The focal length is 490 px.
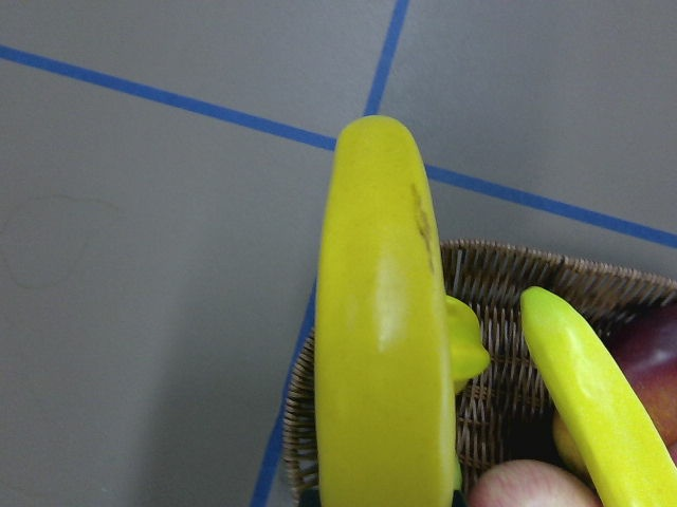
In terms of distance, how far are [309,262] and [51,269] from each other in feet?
0.597

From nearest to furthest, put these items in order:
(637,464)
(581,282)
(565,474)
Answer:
(637,464) < (565,474) < (581,282)

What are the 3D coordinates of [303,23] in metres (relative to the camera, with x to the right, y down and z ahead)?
(-0.028, -0.178, 0.380)

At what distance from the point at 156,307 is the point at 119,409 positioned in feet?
0.232

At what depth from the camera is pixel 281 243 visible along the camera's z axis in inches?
13.74

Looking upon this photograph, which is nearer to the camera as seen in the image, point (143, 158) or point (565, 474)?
point (565, 474)

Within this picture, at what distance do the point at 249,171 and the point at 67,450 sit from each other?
0.225 m

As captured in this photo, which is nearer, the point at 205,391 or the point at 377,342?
the point at 377,342

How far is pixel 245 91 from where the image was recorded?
0.369 m

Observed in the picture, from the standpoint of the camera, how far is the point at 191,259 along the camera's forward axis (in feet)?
1.135

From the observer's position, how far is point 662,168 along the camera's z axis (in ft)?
1.190

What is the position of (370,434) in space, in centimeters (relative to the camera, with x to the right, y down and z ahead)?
(0.8, 4.6, 12.3)

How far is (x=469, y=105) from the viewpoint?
1.213 feet

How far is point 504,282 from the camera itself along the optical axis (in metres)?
0.326

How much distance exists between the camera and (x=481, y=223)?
1.162 ft

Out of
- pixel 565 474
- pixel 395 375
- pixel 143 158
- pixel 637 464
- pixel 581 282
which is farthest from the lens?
pixel 143 158

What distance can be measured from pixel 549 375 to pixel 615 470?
51 millimetres

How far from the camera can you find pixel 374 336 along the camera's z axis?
0.126m

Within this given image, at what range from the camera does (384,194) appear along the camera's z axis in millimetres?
148

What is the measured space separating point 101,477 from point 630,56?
1.612 ft

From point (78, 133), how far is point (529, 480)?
376mm

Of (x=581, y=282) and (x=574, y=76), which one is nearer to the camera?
(x=581, y=282)

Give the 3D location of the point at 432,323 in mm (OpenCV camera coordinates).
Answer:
(25, 19, 130)
